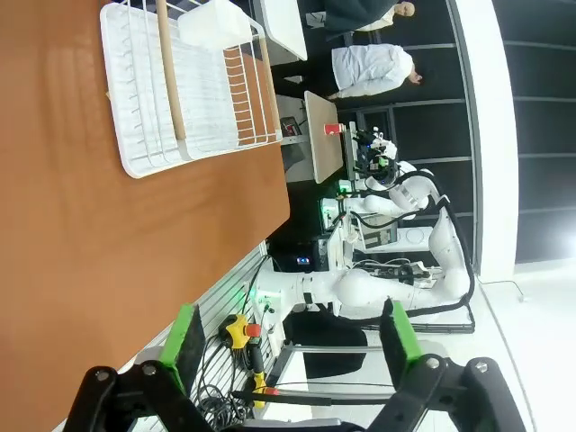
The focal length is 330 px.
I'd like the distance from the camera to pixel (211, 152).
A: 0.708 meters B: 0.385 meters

A

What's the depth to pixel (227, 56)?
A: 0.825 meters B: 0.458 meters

A

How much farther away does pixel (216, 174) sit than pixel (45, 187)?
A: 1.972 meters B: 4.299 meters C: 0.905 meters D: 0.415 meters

D

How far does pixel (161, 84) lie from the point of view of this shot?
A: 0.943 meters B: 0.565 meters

B

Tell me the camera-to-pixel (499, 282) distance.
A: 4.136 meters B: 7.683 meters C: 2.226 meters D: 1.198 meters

A

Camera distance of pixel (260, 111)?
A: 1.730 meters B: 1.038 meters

B

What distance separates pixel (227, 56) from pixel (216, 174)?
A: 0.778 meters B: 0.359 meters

B

